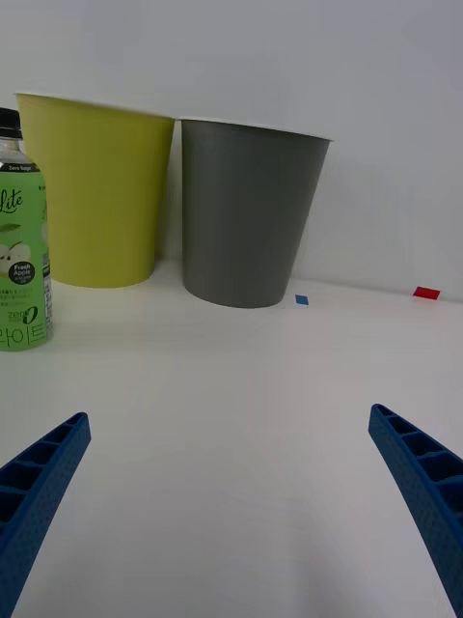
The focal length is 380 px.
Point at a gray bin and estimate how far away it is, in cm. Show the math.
Pixel: (246, 209)
Endpoints: (230, 305), (255, 128)
Apparent span = √((255 - 230)² + (305 - 128)²) = 179 px
True span ≈ 22.5 cm
Distance from the camera = focal length × true span / apparent span = 380 × 22.5 / 179 = 47.8 cm
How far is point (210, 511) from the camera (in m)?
0.231
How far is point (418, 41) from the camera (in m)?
0.524
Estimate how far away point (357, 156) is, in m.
0.595
